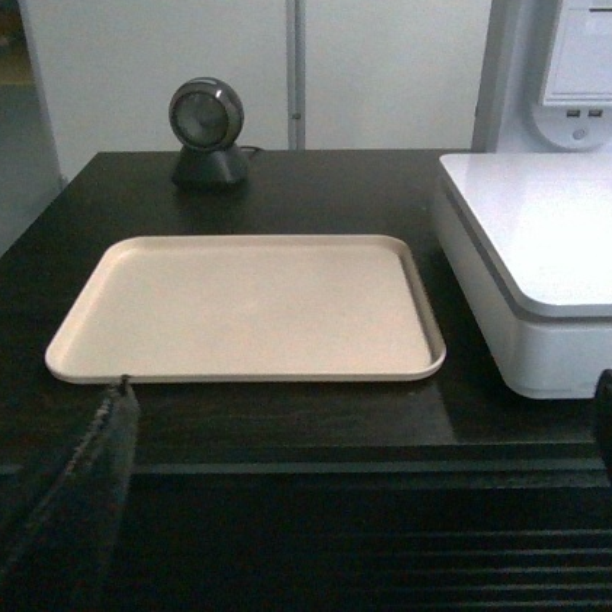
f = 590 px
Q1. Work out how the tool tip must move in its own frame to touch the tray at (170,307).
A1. 12.8 cm to the left / 21.6 cm down / 35.4 cm forward.

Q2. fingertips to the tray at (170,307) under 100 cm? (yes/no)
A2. Yes.

